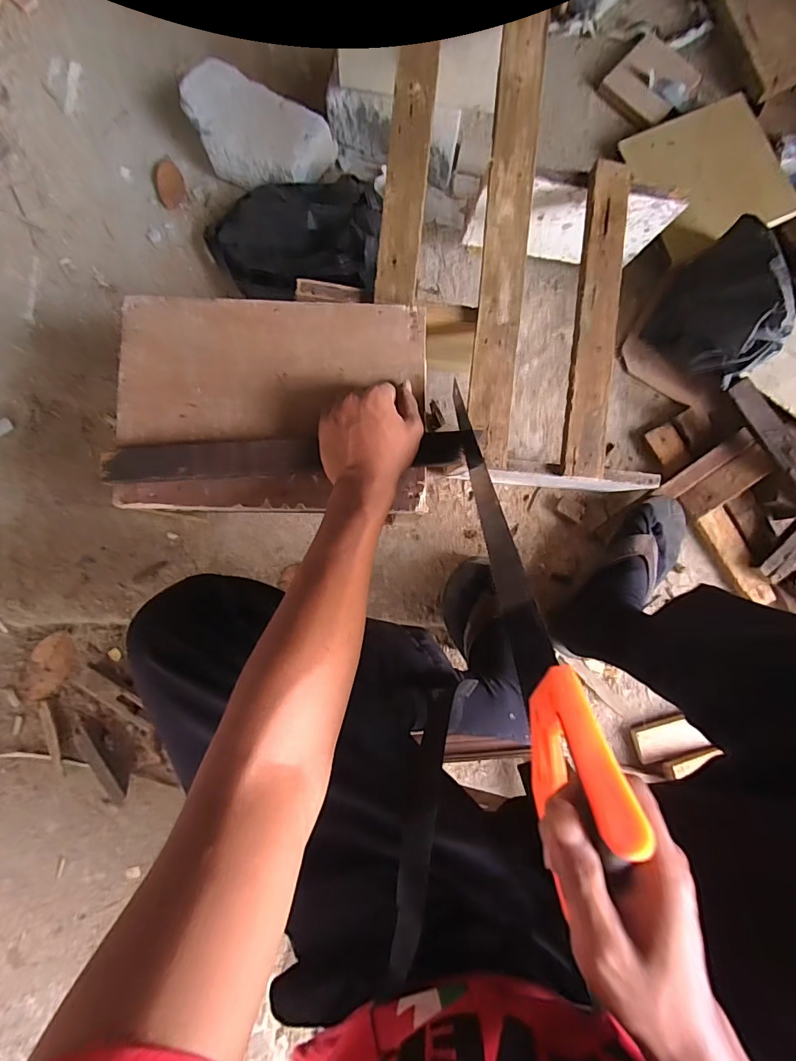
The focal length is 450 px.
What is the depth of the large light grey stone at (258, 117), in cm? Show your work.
Opposite edges: (180, 80), (334, 167)
Real size ≈ 26.4 cm
Apparent size = √((334 - 180)² + (167 - 80)²) = 177 px
Distance = focal length · real size / apparent size = 450 · 26.4 / 177 = 67.1 cm
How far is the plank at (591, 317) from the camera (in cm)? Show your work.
Opposite edges: (611, 160), (581, 475)
Real size ≈ 37.1 cm
Apparent size = √((611 - 581)² + (475 - 160)²) = 316 px
Distance = focal length · real size / apparent size = 450 · 37.1 / 316 = 52.8 cm
